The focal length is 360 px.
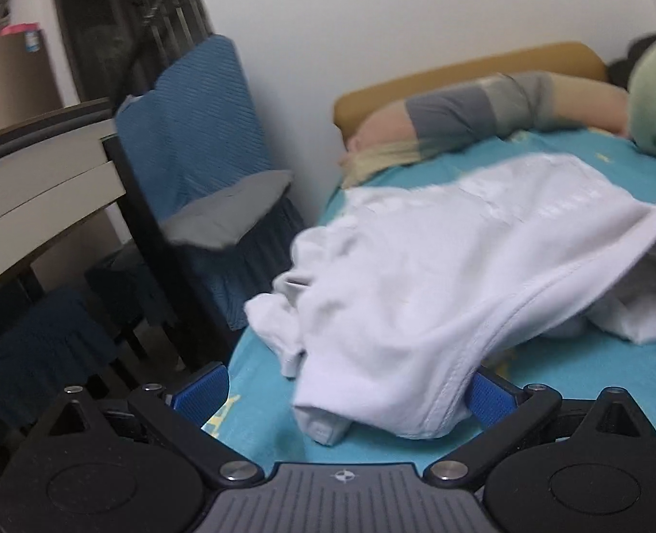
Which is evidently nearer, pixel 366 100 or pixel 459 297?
pixel 459 297

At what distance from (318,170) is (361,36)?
18.53 inches

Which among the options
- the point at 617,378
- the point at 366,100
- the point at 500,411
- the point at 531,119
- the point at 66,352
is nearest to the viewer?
the point at 500,411

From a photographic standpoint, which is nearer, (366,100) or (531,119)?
(531,119)

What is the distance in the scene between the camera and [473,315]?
0.446ft

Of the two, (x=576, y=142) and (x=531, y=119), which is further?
(x=531, y=119)

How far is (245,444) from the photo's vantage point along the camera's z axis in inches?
7.22

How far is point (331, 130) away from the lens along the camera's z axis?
110.9 centimetres

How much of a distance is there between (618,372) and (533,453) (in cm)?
11.8

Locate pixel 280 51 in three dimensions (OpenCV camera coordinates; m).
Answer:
(-0.164, -0.708, 1.031)

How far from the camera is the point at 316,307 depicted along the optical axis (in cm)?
17.8

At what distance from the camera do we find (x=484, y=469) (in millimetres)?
57

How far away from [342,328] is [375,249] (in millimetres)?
63

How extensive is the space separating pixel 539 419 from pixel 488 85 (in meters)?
0.714

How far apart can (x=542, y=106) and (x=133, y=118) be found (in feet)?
4.355

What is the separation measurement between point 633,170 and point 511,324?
374mm

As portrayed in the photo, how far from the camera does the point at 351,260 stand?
20.6 centimetres

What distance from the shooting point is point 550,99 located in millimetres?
534

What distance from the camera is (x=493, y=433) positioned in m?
0.069

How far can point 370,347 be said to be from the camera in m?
0.146

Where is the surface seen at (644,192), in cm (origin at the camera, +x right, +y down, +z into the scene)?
(31.8, -8.0, 25.4)

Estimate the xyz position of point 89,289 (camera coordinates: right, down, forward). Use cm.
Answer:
(-86.1, 7.4, 109.0)

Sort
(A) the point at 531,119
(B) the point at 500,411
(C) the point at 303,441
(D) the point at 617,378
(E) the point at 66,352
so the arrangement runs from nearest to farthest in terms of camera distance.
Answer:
1. (B) the point at 500,411
2. (D) the point at 617,378
3. (C) the point at 303,441
4. (A) the point at 531,119
5. (E) the point at 66,352
